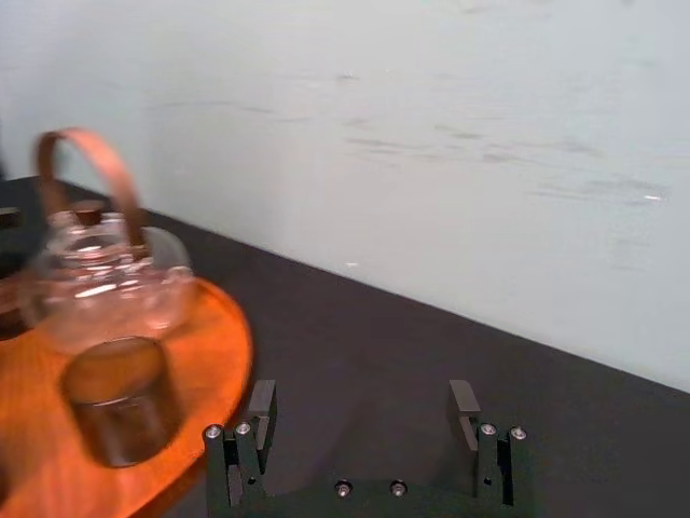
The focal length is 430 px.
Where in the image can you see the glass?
(116,400)

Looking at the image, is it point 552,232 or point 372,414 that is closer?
point 372,414

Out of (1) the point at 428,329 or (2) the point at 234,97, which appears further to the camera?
(2) the point at 234,97

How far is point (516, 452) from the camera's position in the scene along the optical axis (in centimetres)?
14.5

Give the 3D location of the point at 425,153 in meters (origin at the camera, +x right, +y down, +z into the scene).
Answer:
(0.075, -0.108, 0.410)

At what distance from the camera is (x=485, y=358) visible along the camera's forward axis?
1.262 feet

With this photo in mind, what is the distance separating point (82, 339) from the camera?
13.83 inches

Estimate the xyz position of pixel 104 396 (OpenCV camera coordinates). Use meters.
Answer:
(-0.148, 0.080, 0.256)

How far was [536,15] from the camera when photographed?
1.054 ft

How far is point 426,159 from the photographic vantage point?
411mm

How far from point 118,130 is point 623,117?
66.5cm

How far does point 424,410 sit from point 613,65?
0.967ft

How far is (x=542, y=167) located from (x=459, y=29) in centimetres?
13.5

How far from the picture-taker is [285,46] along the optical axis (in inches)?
17.53

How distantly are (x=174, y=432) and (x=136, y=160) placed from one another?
1.643 ft

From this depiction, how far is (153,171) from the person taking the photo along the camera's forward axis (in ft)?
2.114

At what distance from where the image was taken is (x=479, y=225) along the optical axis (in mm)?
409

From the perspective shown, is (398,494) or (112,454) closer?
(398,494)

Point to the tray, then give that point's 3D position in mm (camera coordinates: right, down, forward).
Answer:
(217,336), at (-123, 66, 399)
